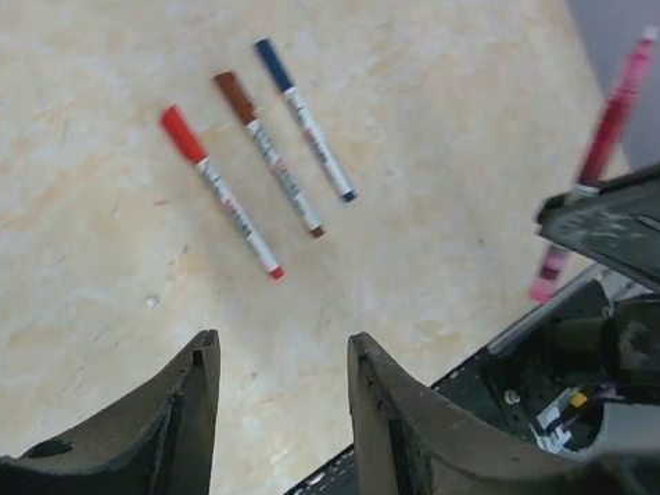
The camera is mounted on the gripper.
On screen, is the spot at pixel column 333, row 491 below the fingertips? yes
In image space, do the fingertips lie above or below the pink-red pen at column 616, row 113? below
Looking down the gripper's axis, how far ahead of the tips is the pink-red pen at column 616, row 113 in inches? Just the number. 4.1
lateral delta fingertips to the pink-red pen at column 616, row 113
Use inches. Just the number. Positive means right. 5.1
